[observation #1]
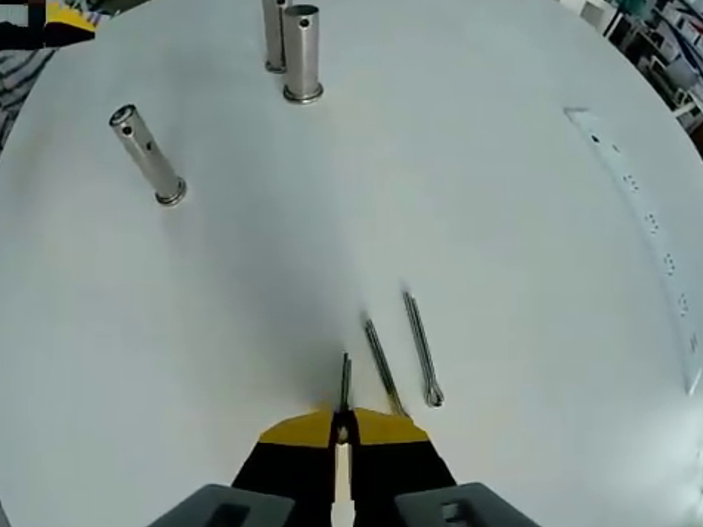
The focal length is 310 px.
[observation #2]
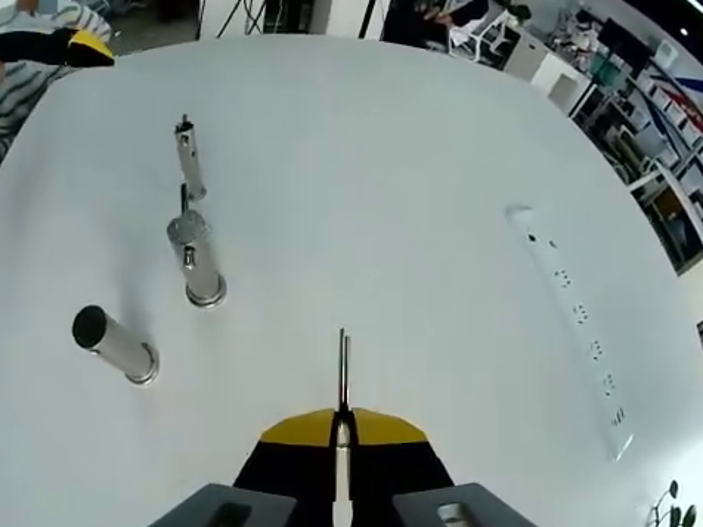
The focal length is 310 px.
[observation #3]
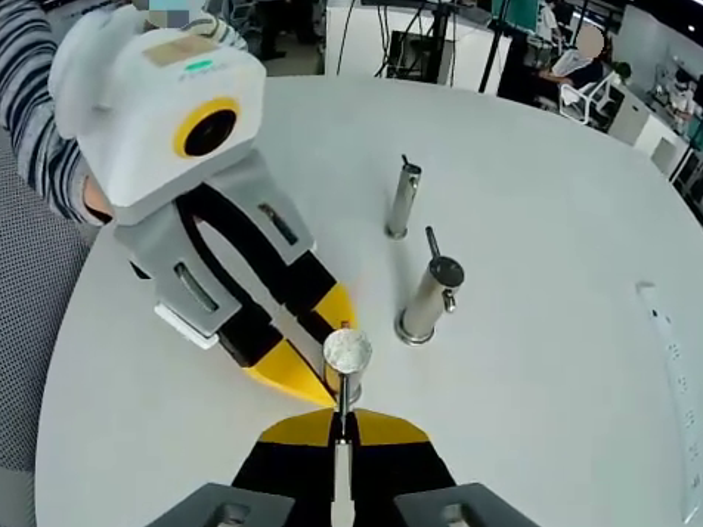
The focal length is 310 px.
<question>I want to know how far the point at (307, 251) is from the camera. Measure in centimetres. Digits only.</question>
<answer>15.8</answer>
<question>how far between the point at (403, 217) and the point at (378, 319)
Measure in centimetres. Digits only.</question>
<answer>8.0</answer>
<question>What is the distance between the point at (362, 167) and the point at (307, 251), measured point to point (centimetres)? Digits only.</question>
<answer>17.7</answer>
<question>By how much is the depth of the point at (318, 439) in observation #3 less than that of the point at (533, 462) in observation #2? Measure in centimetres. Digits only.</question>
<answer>9.0</answer>
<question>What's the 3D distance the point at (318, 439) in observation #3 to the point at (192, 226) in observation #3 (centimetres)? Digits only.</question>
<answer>10.5</answer>
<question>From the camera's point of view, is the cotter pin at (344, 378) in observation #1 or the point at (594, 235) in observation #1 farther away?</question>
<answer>point at (594, 235) in observation #1</answer>
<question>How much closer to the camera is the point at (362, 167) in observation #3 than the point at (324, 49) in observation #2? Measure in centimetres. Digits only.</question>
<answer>11.5</answer>
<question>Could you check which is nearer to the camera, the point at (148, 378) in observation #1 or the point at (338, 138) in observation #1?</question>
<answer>point at (148, 378) in observation #1</answer>
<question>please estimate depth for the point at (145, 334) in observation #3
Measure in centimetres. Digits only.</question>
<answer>17.8</answer>
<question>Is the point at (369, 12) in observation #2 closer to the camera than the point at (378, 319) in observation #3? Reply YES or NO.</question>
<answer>NO</answer>
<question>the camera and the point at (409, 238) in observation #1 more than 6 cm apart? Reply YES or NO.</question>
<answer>YES</answer>
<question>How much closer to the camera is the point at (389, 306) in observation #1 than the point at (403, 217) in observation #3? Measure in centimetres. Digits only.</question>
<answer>8.9</answer>
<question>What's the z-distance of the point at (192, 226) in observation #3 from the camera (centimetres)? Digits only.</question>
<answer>12.9</answer>
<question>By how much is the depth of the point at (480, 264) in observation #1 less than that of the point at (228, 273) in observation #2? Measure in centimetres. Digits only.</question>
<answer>3.8</answer>
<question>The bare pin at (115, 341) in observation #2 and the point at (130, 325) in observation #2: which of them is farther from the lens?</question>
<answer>point at (130, 325) in observation #2</answer>
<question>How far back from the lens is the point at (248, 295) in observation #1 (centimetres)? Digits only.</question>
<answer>13.9</answer>
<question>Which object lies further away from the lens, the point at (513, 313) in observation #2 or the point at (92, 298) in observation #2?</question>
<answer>point at (513, 313) in observation #2</answer>
